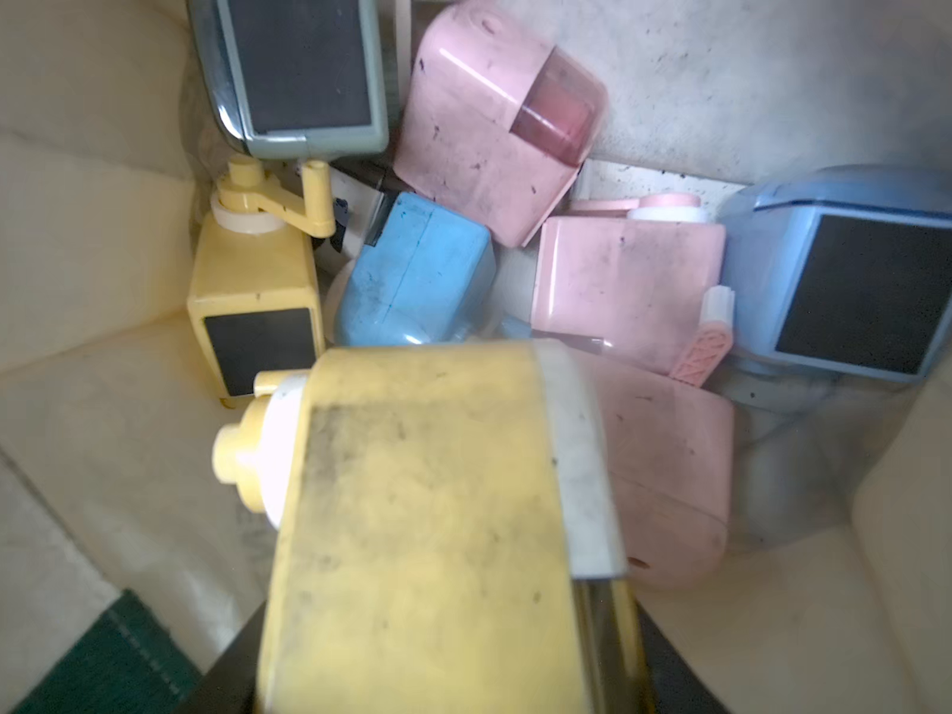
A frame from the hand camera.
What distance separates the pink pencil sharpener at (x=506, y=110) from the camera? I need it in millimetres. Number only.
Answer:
152
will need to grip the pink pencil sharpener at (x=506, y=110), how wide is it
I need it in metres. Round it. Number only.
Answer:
0.07
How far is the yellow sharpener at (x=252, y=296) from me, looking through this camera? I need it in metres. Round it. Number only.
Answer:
0.15
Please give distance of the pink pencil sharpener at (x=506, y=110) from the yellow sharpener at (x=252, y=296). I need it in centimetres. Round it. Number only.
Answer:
12
